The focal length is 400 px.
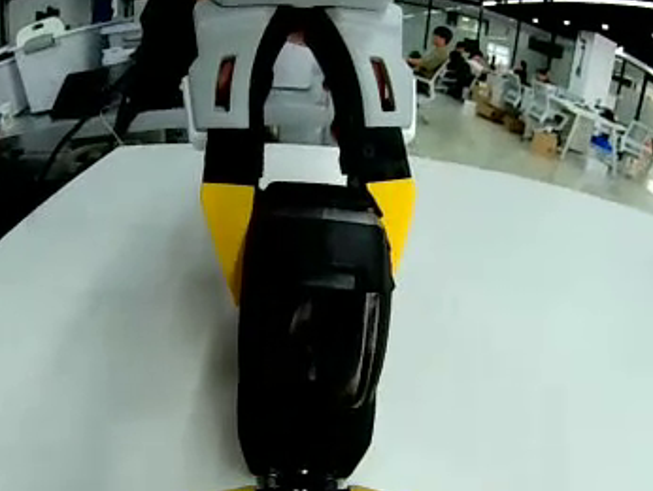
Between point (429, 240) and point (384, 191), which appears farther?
point (429, 240)

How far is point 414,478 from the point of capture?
0.423 ft

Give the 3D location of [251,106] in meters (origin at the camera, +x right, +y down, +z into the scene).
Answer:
(-0.029, -0.056, 0.151)

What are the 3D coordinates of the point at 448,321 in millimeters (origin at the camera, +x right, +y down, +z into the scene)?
(68, 42, 214)

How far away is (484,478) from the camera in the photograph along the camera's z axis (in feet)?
0.425

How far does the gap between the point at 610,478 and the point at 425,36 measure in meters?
5.962

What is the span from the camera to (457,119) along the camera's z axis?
4.345m

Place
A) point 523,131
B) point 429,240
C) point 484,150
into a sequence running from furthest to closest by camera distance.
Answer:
point 523,131 > point 484,150 > point 429,240

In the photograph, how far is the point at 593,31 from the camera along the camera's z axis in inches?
157.63

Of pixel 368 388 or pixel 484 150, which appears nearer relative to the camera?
pixel 368 388

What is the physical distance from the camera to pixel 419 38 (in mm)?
5075

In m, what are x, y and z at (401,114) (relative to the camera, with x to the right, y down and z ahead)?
(0.031, -0.055, 0.160)

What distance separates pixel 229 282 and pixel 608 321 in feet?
0.849

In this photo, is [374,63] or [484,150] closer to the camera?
[374,63]

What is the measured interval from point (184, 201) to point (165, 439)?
0.225 m

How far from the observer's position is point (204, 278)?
22.6 centimetres

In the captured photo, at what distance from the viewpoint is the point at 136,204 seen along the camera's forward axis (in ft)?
1.011

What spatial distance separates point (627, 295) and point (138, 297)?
1.212ft

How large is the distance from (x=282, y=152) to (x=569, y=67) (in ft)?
19.567

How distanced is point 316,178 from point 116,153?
0.248 metres

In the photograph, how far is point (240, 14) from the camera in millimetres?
145

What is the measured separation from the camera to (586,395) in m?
0.172

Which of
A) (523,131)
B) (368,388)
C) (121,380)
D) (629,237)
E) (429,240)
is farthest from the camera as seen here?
(523,131)
